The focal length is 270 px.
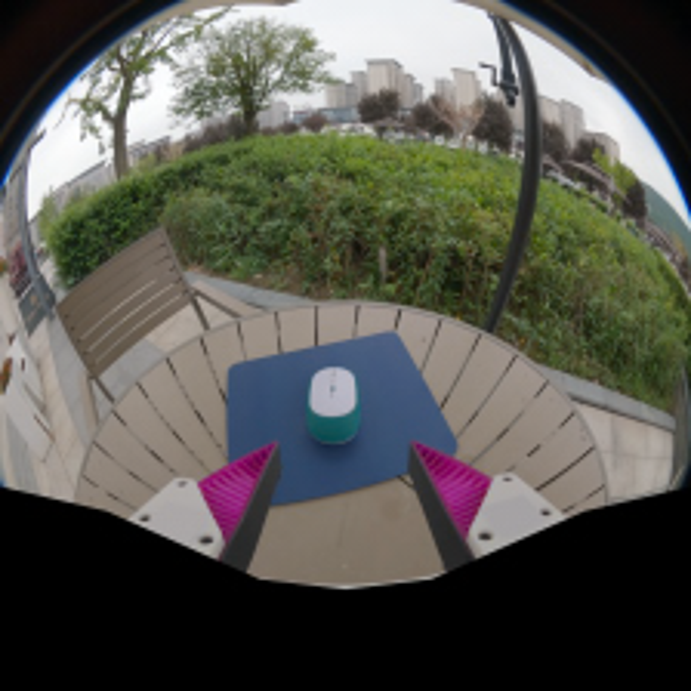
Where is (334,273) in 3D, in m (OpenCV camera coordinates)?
(-0.071, -0.451, 1.664)

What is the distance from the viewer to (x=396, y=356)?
0.369 metres

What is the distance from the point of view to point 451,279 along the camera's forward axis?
1.360 m

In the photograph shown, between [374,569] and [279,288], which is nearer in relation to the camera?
[374,569]

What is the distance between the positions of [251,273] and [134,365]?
1.139 m

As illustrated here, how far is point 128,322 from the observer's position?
0.624m

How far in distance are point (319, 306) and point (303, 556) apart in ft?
1.232

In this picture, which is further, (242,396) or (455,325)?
(455,325)

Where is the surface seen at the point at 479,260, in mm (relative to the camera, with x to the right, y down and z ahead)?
(682, -428, 1212)

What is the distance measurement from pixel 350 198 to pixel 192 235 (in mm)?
1486

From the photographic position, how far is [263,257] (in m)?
1.934

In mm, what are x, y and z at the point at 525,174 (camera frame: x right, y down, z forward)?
(432, -409, 432)

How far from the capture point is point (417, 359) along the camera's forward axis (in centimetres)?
36.9

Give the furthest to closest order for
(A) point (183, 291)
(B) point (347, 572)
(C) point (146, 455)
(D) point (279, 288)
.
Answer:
(D) point (279, 288) > (A) point (183, 291) > (C) point (146, 455) > (B) point (347, 572)

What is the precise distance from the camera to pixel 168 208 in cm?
190.8

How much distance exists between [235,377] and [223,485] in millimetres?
267

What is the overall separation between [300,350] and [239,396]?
11.0 centimetres

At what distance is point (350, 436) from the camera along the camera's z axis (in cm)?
27.6

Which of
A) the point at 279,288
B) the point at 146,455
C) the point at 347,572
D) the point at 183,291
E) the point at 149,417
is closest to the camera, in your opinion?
the point at 347,572

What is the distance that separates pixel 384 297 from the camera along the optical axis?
1.571 m

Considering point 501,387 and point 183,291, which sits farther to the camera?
point 183,291

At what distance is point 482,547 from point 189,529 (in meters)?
0.095

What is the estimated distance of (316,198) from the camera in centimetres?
154.5
